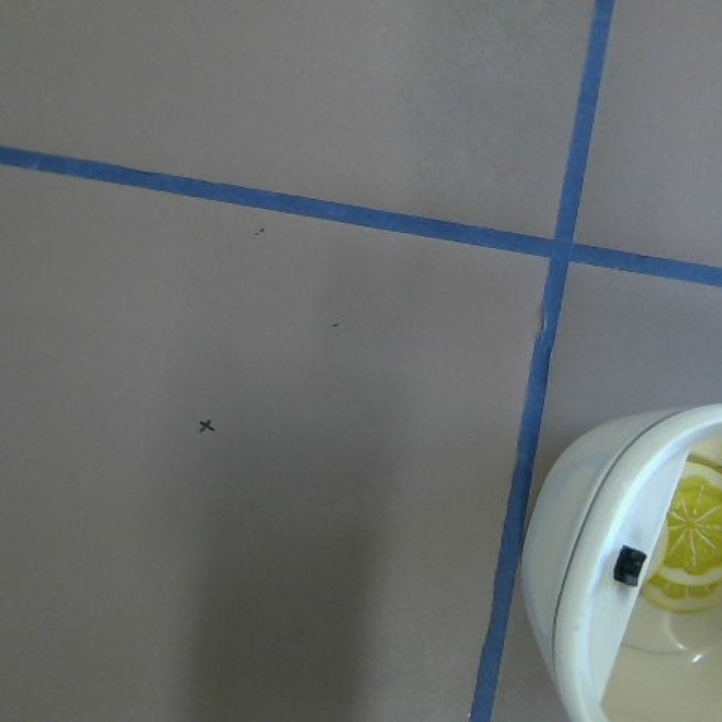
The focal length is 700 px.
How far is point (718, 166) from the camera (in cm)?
37.1
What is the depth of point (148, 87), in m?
0.381
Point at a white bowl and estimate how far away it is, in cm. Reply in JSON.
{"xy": [584, 525], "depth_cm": 23.2}
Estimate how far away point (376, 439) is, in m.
0.365
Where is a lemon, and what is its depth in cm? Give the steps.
Pixel: (698, 536)
Opposite edges: (697, 585), (717, 471)
Apparent size = sqrt((717 - 697)^2 + (585 - 471)^2) = 116 px
Real size: about 5.8 cm
Depth = focal length * real size / apparent size = 700 * 5.8 / 116 = 35.0 cm
